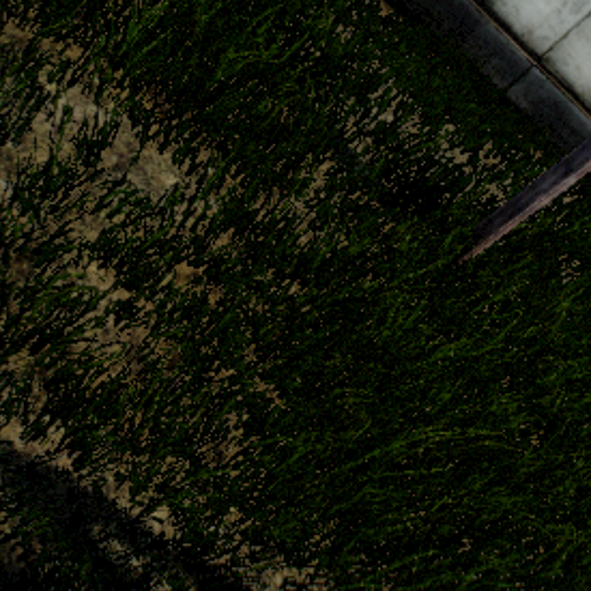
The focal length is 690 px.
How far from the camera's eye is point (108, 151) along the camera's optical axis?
15.1 ft

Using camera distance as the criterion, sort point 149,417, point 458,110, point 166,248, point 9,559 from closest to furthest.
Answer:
point 9,559, point 149,417, point 166,248, point 458,110

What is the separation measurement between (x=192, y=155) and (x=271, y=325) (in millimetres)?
1495

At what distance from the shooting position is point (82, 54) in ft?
15.6

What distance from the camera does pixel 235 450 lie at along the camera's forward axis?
13.2 ft

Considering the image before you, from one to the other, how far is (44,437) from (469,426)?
9.16 feet

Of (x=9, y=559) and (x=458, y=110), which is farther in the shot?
(x=458, y=110)

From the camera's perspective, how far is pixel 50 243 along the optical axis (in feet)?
12.1

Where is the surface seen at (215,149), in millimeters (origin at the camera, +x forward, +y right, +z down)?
(5240, -591, -1135)

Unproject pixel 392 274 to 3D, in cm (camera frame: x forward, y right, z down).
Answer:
(498, 72, -17)

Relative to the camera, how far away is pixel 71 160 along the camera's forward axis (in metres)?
4.40

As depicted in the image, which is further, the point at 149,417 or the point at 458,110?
the point at 458,110

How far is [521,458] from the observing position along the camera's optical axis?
17.0 feet

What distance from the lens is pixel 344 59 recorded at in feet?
23.3

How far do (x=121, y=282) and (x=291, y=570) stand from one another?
1.81m

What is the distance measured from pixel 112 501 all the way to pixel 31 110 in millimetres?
2212

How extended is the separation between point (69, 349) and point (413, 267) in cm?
283

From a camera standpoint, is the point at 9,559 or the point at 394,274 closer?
the point at 9,559

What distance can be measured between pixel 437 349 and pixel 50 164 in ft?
9.60

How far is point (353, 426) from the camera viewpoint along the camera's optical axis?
14.2ft

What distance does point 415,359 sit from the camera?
5076 mm

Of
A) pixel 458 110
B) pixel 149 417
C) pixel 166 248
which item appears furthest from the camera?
pixel 458 110

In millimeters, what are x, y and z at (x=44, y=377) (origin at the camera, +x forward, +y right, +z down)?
(3601, -1226, 382)
